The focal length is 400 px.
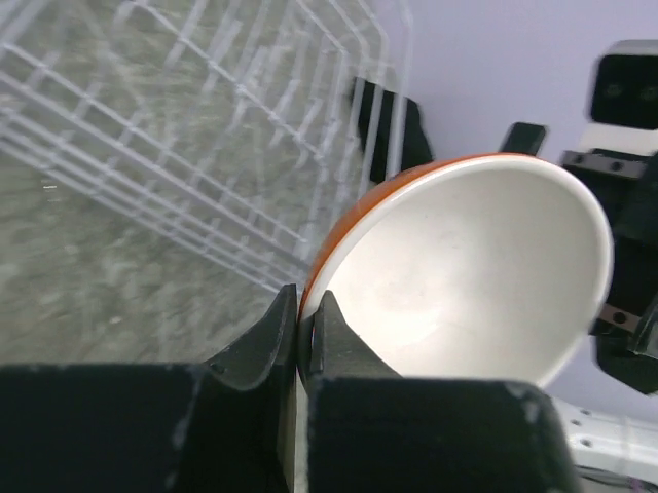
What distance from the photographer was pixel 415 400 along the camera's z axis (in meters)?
0.03

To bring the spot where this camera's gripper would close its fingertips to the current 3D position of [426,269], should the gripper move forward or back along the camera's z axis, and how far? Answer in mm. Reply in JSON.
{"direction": "forward", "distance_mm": 33}

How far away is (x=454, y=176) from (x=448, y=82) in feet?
2.17

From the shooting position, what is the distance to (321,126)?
0.52 meters

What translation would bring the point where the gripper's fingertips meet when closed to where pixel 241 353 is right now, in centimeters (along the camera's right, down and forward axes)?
(-1.2, 0.4, -6.5)

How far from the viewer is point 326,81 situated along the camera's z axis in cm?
54.6

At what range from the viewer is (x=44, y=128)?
0.890 feet

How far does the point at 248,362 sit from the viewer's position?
80 millimetres

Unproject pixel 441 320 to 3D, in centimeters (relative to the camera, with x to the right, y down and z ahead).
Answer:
(5.3, 3.4, 18.8)

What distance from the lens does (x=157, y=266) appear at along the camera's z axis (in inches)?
12.35

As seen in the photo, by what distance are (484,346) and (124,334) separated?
0.24 metres

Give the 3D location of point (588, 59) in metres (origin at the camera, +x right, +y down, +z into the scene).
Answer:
(0.381, -0.278, 0.581)

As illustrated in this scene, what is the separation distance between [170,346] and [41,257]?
0.11 metres

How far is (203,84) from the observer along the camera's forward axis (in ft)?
1.26

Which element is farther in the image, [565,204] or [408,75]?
[408,75]

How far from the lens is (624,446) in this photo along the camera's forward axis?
0.41m

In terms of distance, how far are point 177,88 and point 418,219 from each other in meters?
0.29

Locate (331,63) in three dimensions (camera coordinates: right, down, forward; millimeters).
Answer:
(6, -262, 564)

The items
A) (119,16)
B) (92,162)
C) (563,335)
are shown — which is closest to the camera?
(563,335)

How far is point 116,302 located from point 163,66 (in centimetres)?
21.1

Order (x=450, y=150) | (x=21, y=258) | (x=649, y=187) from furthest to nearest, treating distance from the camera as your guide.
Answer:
(x=450, y=150) → (x=21, y=258) → (x=649, y=187)

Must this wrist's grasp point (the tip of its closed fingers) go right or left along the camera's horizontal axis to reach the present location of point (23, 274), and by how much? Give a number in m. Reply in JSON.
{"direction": "left", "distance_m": 0.182}

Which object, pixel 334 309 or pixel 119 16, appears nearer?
pixel 334 309

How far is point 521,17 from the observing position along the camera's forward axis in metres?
0.61

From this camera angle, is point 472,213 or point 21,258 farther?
point 21,258

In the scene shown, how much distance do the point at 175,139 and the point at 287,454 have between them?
1.079 ft

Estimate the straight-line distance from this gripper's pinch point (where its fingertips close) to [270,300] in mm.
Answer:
253
